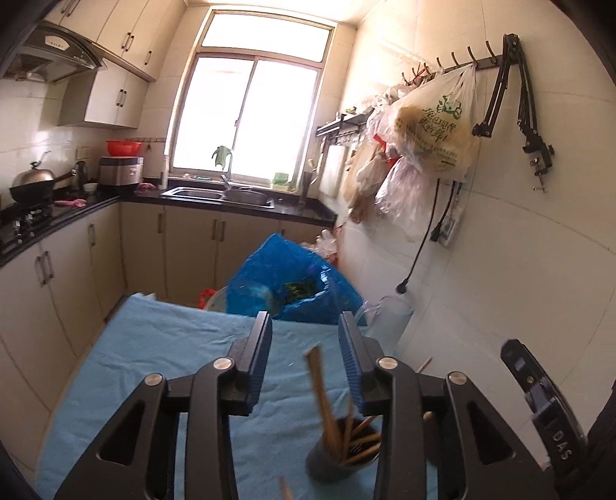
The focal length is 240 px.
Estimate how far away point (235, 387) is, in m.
0.07
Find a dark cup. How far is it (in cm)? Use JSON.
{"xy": [340, 456], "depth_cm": 22.4}
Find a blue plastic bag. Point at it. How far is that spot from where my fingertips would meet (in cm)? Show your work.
Where the fingertips would meet: pixel (305, 319), depth ≈ 13.1 cm
Blue plastic bag: pixel (284, 284), depth ≈ 85.8 cm
Forward = object depth - fingertip depth = 85.8 - 13.1 = 72.7 cm
Right of the fingertips ≈ -7.9 cm
Down from the fingertips ≈ 6.4 cm
Total distance = √(forward² + right² + down²) = √(72.7² + (-7.9)² + 6.4²) = 73.4 cm
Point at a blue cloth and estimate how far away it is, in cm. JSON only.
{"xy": [154, 357], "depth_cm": 36.1}
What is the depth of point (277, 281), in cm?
83.3
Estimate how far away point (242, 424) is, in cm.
30.1
